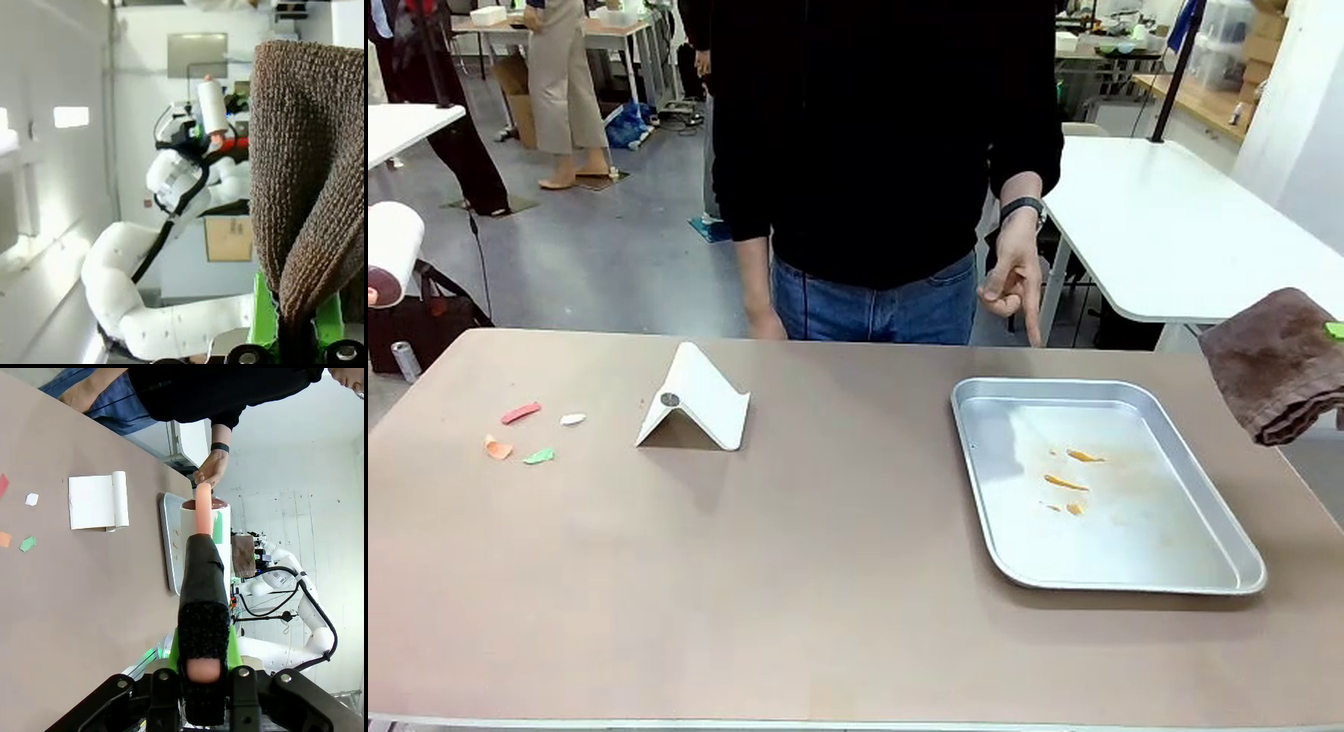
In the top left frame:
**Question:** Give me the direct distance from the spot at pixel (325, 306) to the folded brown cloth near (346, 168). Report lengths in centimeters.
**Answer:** Looks like 3 cm.

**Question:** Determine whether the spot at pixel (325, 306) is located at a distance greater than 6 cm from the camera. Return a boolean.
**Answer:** True

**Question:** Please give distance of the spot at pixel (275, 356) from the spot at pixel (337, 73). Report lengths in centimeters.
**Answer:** Looks like 7 cm.

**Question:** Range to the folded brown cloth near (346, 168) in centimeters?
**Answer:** I'd estimate 12 cm.

